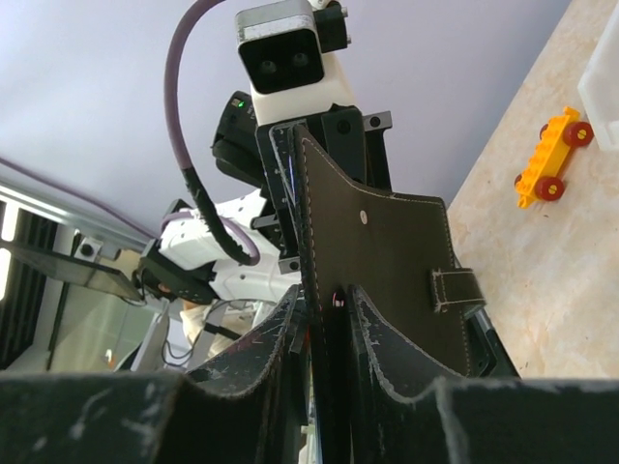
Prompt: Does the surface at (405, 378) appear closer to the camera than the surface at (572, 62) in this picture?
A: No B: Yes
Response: B

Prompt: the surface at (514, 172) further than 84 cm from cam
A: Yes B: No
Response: B

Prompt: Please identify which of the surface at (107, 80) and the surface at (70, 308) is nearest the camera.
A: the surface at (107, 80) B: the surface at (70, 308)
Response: A

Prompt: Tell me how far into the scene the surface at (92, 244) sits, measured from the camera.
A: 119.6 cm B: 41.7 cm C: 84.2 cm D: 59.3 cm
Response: C

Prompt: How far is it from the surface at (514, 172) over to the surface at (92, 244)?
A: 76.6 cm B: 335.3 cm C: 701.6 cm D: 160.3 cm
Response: A

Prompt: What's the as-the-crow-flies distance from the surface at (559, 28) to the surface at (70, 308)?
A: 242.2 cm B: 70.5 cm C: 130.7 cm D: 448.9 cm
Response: D

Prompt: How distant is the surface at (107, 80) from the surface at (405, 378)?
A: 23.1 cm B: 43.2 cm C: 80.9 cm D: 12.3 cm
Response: C

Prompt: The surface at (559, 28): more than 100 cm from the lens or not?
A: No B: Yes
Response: A

